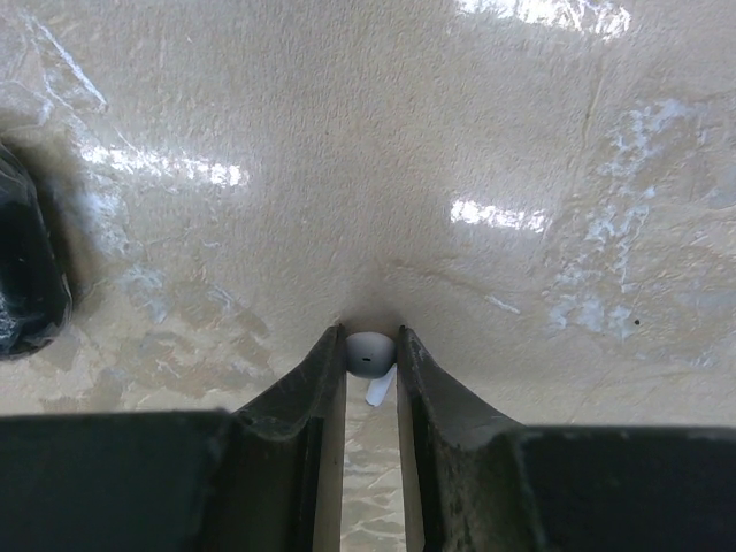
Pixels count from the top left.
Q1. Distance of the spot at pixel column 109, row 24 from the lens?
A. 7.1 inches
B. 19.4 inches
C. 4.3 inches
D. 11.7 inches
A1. C

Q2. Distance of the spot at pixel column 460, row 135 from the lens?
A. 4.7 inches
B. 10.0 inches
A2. A

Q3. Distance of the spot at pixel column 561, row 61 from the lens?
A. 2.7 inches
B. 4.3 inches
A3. B

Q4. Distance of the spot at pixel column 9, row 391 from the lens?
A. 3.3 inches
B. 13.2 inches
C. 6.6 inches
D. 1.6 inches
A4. C

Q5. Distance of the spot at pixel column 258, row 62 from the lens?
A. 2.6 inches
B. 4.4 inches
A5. B

